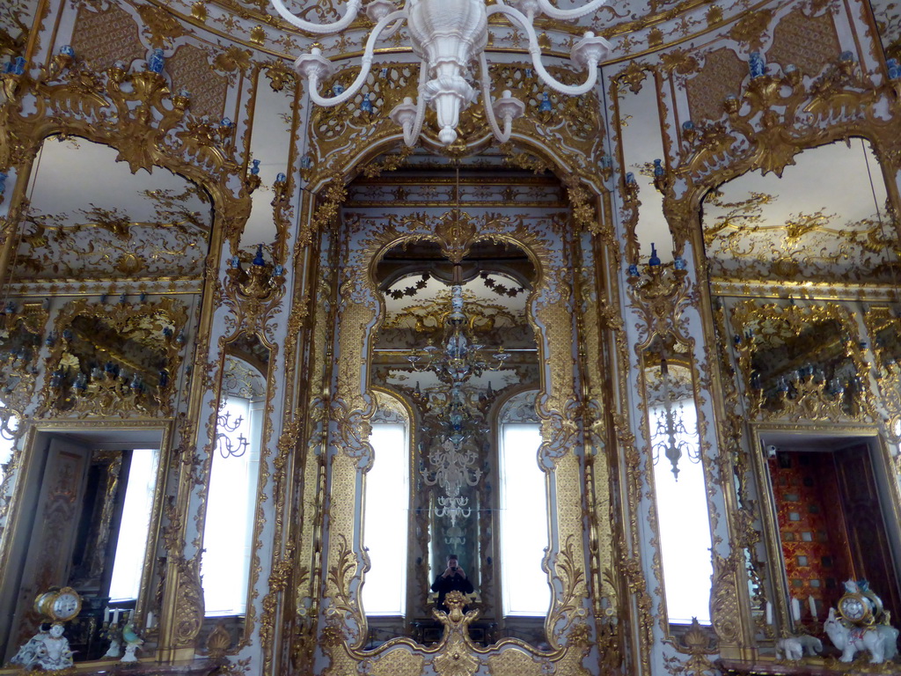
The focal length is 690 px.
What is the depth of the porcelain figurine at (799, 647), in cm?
358.8
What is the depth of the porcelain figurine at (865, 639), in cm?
340.4
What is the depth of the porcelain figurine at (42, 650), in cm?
334.2
